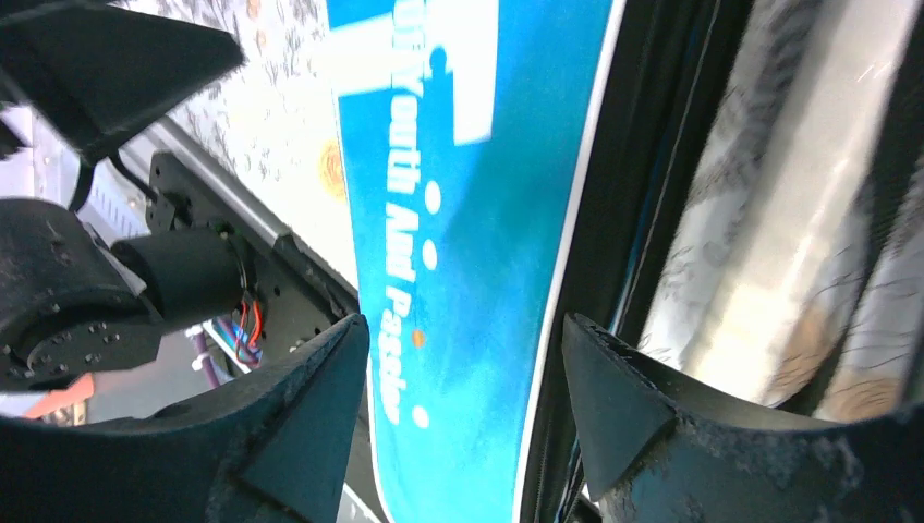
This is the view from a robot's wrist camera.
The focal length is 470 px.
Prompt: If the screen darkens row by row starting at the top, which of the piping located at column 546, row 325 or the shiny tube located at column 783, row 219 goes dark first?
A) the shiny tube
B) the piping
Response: A

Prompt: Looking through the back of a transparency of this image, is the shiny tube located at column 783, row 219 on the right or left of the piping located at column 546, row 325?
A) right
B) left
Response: B

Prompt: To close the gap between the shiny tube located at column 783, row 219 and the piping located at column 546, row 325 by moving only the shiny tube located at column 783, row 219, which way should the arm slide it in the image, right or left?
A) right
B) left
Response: B

